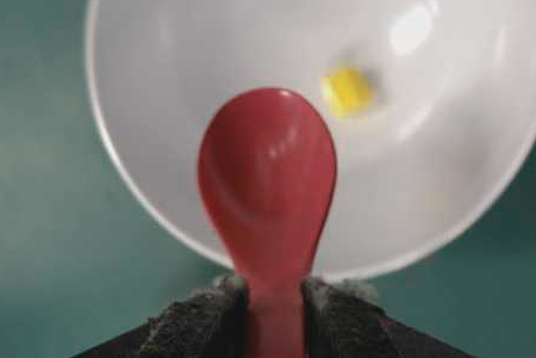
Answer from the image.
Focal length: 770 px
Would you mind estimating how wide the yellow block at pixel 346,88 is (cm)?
1.7 centimeters.
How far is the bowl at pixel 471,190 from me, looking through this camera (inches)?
9.4 inches.
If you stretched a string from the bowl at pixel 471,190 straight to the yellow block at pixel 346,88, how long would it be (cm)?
7.2 centimeters.
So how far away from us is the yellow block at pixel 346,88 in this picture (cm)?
28.5 centimeters.
